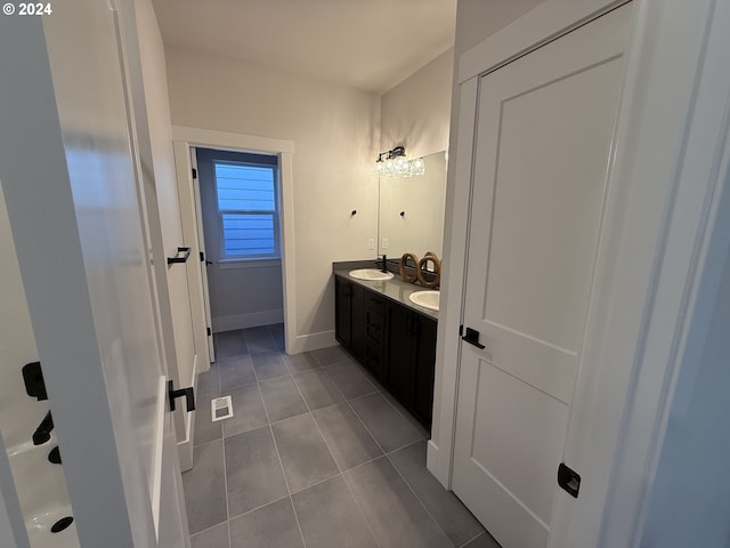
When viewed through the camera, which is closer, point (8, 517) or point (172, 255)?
point (8, 517)

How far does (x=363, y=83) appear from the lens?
9.47 feet

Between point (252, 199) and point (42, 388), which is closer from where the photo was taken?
point (42, 388)

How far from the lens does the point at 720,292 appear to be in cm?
48

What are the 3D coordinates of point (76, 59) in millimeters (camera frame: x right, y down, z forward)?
(-336, -250, 347)

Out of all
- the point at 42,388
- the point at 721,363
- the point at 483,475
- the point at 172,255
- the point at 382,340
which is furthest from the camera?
the point at 382,340

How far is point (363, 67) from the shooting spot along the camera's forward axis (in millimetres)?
2592

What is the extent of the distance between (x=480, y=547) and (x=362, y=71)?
334 cm

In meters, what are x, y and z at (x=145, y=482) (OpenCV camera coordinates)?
(-0.34, 0.33, 0.46)

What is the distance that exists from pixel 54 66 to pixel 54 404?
296 millimetres

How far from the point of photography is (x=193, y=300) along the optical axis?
8.84 feet

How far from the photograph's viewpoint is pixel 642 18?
0.47 meters

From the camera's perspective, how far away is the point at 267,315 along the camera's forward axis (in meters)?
4.04

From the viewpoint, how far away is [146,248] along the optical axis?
0.80 meters

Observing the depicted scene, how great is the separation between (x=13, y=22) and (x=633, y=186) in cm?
75

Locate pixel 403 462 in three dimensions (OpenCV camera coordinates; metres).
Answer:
(0.23, 1.13, 1.78)

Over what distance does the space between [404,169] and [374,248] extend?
95 centimetres

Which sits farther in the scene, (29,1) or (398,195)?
(398,195)

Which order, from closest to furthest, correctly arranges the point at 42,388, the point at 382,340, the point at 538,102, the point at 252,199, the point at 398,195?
the point at 42,388 < the point at 538,102 < the point at 382,340 < the point at 398,195 < the point at 252,199

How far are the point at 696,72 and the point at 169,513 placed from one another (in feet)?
4.23

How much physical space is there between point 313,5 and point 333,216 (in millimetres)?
1662

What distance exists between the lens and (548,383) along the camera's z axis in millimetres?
1079

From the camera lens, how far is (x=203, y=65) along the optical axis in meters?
2.39
